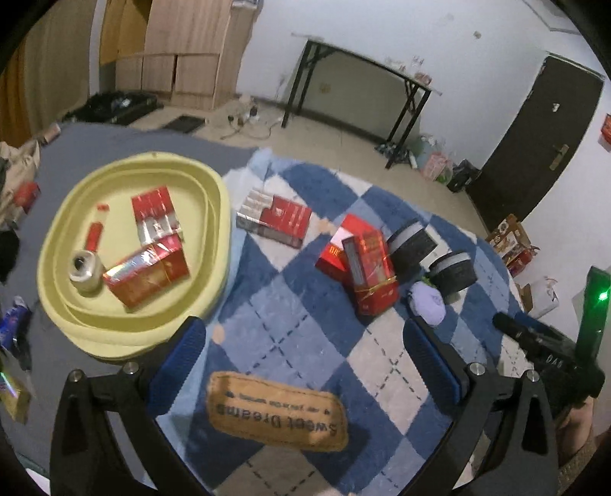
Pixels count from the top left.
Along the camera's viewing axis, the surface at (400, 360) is 24.1 cm out.
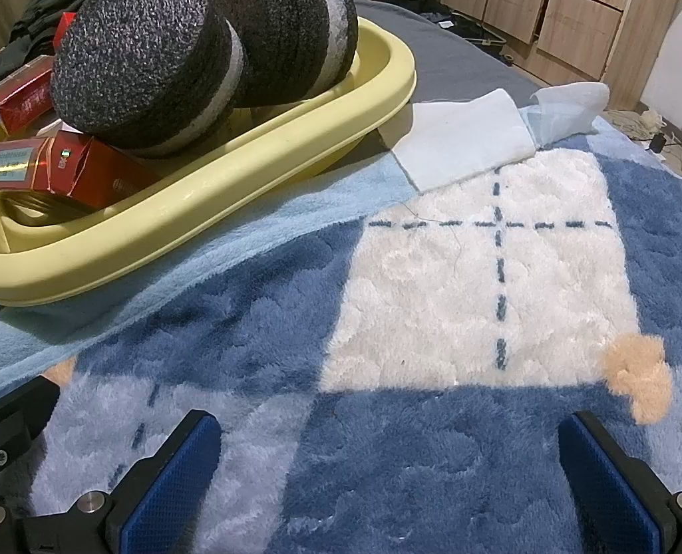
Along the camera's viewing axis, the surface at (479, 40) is 142.6 cm out.
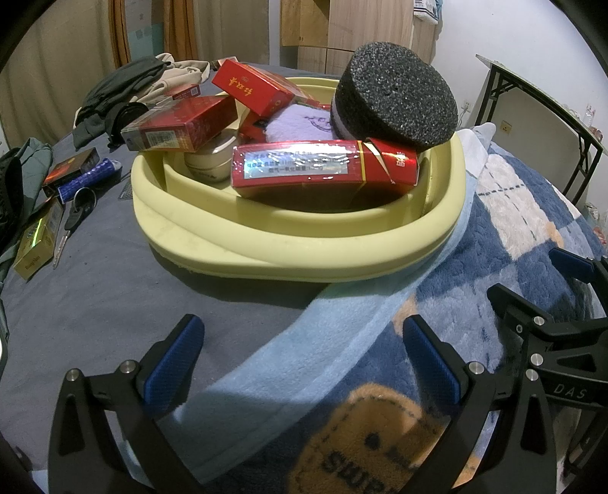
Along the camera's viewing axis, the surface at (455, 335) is 9.8 cm out.
